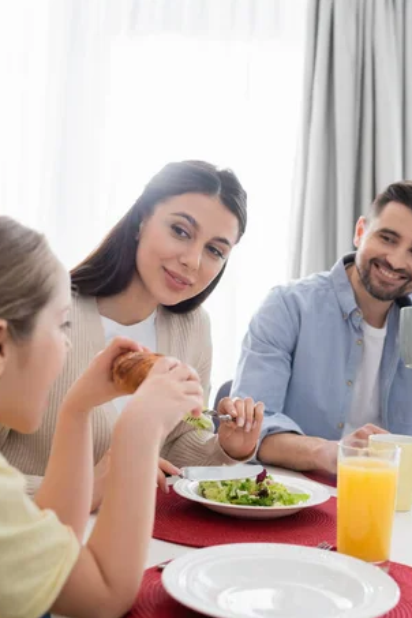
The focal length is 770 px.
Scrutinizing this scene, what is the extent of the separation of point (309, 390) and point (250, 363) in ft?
0.66

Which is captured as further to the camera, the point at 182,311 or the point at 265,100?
the point at 265,100

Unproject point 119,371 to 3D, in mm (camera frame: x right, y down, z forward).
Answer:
(-115, 83, 1040)

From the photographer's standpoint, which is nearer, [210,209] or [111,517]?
[111,517]

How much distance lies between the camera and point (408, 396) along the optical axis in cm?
213

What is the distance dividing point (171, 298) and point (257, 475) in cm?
53

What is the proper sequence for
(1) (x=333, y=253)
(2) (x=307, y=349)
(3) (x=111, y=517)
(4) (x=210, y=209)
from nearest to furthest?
(3) (x=111, y=517), (4) (x=210, y=209), (2) (x=307, y=349), (1) (x=333, y=253)

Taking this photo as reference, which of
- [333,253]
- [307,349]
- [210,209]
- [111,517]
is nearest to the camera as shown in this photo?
[111,517]

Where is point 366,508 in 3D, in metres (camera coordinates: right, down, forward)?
(0.21, 0.26, 1.01)

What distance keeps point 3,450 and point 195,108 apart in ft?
7.35

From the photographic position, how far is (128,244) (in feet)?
5.76

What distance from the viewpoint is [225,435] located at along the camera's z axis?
1563 mm

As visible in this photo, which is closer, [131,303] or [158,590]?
[158,590]

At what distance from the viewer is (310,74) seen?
3.27 m

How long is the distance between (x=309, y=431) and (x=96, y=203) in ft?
5.63

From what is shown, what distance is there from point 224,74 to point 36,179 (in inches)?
37.7

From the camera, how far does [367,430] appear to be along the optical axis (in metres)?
1.50

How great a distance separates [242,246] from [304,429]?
1.40 meters

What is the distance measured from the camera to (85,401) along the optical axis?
105 centimetres

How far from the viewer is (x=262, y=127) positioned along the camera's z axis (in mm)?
3401

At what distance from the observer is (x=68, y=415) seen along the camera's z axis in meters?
1.05

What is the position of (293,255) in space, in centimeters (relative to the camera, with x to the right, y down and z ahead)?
(38, -23, 329)

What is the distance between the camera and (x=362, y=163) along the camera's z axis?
326cm
